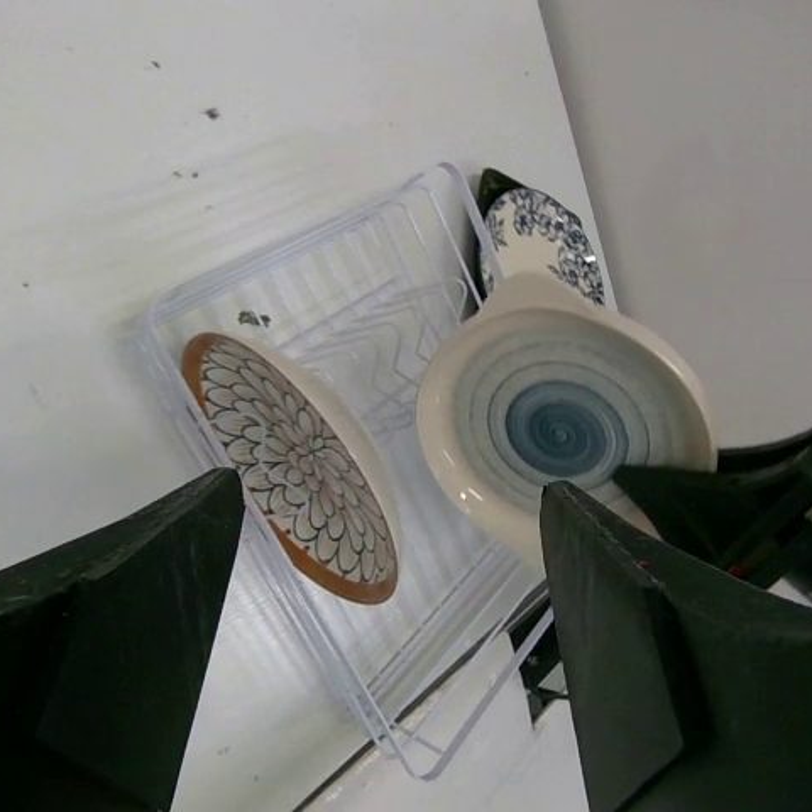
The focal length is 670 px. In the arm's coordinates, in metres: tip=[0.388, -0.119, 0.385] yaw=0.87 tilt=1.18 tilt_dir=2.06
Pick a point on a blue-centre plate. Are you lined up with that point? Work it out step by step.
Blue-centre plate: at (565, 422)
Where the gripper would land, going straight down: (21, 499)
Offset right in the picture ≈ 0.243 m
Offset up in the picture ≈ 0.050 m
Picture right, in the arm's axes = (cos(yaw), sin(yaw)) = (cos(0.87), sin(0.87)) = (0.645, 0.764)
Picture up, in the arm's axes = (-sin(yaw), cos(yaw)) = (-0.764, 0.645)
Move = offset right * picture right + offset up * picture up = 0.243 * (0.645, 0.764) + 0.050 * (-0.764, 0.645) = (0.119, 0.218) m
Target = tip + move = (0.388, -0.119) + (0.119, 0.218) = (0.507, 0.099) m
Distance to move = sqrt(0.119^2 + 0.218^2) = 0.248 m
Lined up (within 0.02 m)? 0.248 >= 0.02, so no
